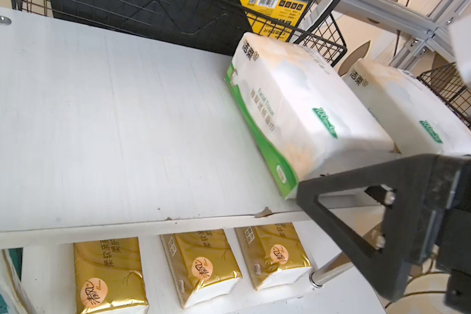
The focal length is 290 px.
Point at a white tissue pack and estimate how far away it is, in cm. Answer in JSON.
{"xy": [316, 133], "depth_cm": 18.9}
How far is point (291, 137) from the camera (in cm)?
20.4
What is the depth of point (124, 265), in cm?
35.5
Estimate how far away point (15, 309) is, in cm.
22.0
